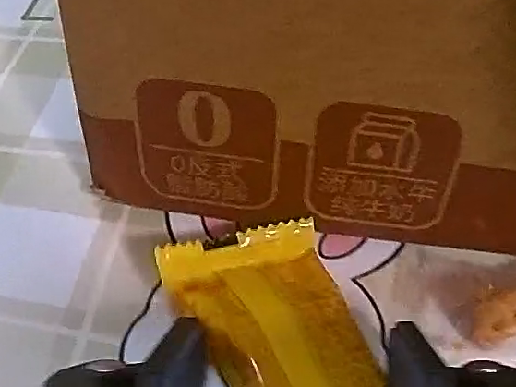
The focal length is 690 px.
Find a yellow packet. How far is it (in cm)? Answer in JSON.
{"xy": [286, 346], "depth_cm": 15.2}
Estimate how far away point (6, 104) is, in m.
0.225
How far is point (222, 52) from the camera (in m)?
0.149
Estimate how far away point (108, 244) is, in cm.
18.7
